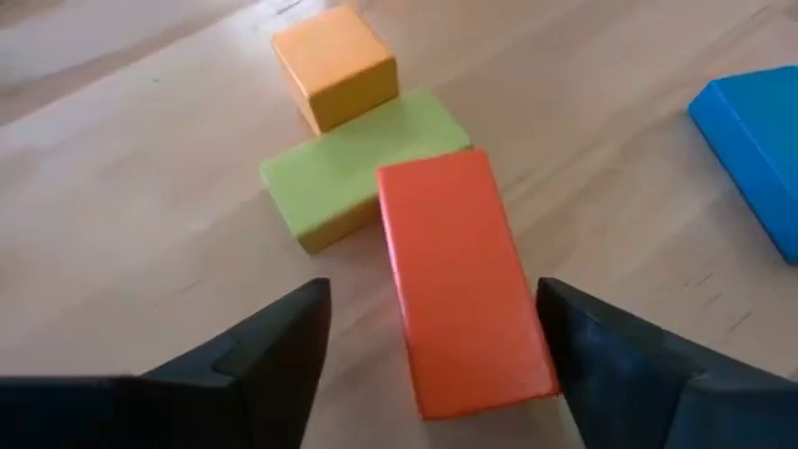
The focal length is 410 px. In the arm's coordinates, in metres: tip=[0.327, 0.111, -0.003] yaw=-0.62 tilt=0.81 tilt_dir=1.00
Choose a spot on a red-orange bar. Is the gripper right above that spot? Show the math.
Red-orange bar: at (464, 277)
Where the gripper would land: (439, 298)
Offset right in the picture ≈ 0.006 m
Offset up in the picture ≈ 0.000 m
Picture right, in the arm's axes = (cos(yaw), sin(yaw)) = (cos(-0.62), sin(-0.62)) = (0.814, -0.581)
Picture up, in the arm's axes = (-sin(yaw), cos(yaw)) = (0.581, 0.814)
Move = offset right * picture right + offset up * picture up = 0.006 * (0.814, -0.581) + 0.000 * (0.581, 0.814) = (0.005, -0.003) m
Target = tip + move = (0.327, 0.111) + (0.005, -0.003) = (0.332, 0.108) m
Distance to move = sqrt(0.005^2 + (-0.003)^2) = 0.006 m
Lined up (within 0.02 m)? 0.006 < 0.02, so yes
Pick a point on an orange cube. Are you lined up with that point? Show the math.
Orange cube: at (334, 62)
Where the gripper would land: (439, 298)
Offset right in the picture ≈ -0.030 m
Offset up in the picture ≈ 0.070 m
Picture right, in the arm's axes = (cos(yaw), sin(yaw)) = (cos(-0.62), sin(-0.62)) = (0.814, -0.581)
Picture up, in the arm's axes = (-sin(yaw), cos(yaw)) = (0.581, 0.814)
Move = offset right * picture right + offset up * picture up = -0.030 * (0.814, -0.581) + 0.070 * (0.581, 0.814) = (0.016, 0.074) m
Target = tip + move = (0.327, 0.111) + (0.016, 0.074) = (0.343, 0.185) m
Distance to move = sqrt(0.016^2 + 0.074^2) = 0.076 m
Lined up (within 0.02 m)? 0.076 >= 0.02, so no
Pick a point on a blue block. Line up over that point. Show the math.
Blue block: at (754, 119)
Where the gripper would land: (439, 298)
Offset right in the picture ≈ 0.101 m
Offset up in the picture ≈ 0.055 m
Picture right, in the arm's axes = (cos(yaw), sin(yaw)) = (cos(-0.62), sin(-0.62)) = (0.814, -0.581)
Picture up, in the arm's axes = (-sin(yaw), cos(yaw)) = (0.581, 0.814)
Move = offset right * picture right + offset up * picture up = 0.101 * (0.814, -0.581) + 0.055 * (0.581, 0.814) = (0.114, -0.014) m
Target = tip + move = (0.327, 0.111) + (0.114, -0.014) = (0.441, 0.097) m
Distance to move = sqrt(0.114^2 + (-0.014)^2) = 0.115 m
Lined up already (within 0.02 m)? 0.115 >= 0.02, so no
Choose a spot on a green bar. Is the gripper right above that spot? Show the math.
Green bar: at (343, 168)
Where the gripper would land: (439, 298)
Offset right in the picture ≈ -0.028 m
Offset up in the picture ≈ 0.041 m
Picture right, in the arm's axes = (cos(yaw), sin(yaw)) = (cos(-0.62), sin(-0.62)) = (0.814, -0.581)
Picture up, in the arm's axes = (-sin(yaw), cos(yaw)) = (0.581, 0.814)
Move = offset right * picture right + offset up * picture up = -0.028 * (0.814, -0.581) + 0.041 * (0.581, 0.814) = (0.001, 0.050) m
Target = tip + move = (0.327, 0.111) + (0.001, 0.050) = (0.328, 0.161) m
Distance to move = sqrt(0.001^2 + 0.050^2) = 0.050 m
Lined up (within 0.02 m)? 0.050 >= 0.02, so no
